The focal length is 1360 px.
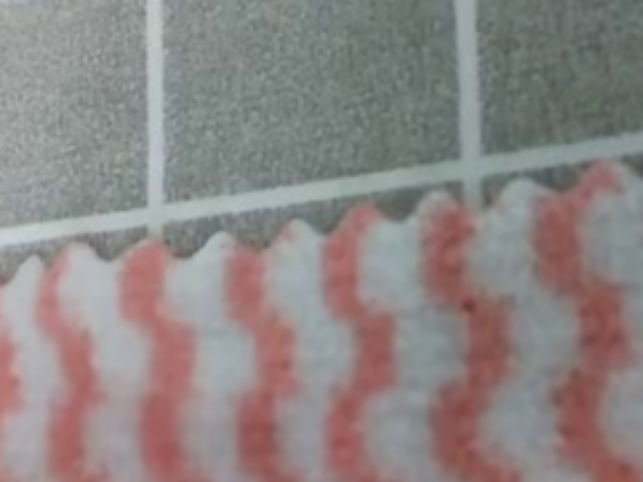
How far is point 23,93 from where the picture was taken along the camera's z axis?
0.205m

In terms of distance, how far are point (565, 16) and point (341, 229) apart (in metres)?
0.039

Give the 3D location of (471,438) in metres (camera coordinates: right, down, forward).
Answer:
(0.018, 0.024, 0.165)

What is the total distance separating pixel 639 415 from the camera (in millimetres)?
157

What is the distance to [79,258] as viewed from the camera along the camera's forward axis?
0.195 meters

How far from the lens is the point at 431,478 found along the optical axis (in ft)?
0.546

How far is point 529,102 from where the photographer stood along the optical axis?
170mm

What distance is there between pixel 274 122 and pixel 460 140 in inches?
1.07

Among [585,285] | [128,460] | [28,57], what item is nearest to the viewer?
[585,285]

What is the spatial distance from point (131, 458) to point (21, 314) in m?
0.028

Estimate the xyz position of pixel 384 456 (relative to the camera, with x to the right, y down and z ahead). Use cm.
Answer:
(0.8, 2.7, 17.0)

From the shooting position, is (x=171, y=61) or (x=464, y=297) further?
(x=171, y=61)

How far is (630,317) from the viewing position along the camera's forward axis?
160mm

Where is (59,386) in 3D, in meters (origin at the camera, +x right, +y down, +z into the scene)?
(-0.037, 0.021, 0.193)

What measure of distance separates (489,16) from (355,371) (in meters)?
0.048

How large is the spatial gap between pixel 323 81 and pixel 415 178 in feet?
0.064

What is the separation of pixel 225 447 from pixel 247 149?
40 mm

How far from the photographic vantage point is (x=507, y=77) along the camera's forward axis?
0.564 ft

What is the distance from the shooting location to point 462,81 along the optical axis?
0.572 ft

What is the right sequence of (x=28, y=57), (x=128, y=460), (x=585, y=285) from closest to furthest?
(x=585, y=285)
(x=128, y=460)
(x=28, y=57)

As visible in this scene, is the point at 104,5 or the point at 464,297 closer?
the point at 464,297

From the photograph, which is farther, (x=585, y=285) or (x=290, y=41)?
(x=290, y=41)

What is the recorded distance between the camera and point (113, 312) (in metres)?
0.191
